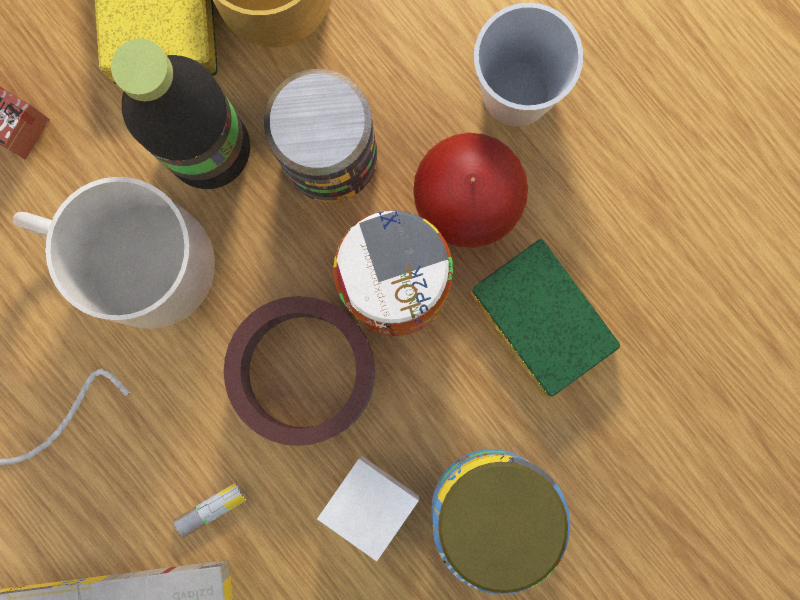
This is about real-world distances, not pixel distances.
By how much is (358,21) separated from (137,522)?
38.0 centimetres

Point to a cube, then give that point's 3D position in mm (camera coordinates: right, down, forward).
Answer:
(369,508), at (-20, 136, 884)

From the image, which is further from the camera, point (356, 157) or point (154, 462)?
point (154, 462)

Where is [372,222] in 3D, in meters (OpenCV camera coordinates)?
(-0.017, -0.047, 0.825)

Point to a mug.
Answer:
[126,253]

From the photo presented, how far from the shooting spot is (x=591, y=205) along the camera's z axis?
3.096ft

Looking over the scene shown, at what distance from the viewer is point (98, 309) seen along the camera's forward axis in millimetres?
886

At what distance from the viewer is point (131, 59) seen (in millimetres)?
721

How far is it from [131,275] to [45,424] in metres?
0.119

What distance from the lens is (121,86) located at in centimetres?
72.0

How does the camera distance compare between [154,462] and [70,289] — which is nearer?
[70,289]

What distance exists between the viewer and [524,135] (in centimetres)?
94.8

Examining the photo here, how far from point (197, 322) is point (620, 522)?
0.321 m

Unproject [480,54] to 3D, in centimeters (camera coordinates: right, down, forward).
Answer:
(5.1, -15.5, 86.1)

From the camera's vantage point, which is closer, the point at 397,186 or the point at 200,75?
the point at 200,75

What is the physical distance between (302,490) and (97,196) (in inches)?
9.54

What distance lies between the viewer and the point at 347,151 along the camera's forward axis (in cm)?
82.6

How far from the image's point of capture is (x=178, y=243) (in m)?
0.942

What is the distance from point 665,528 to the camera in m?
0.927
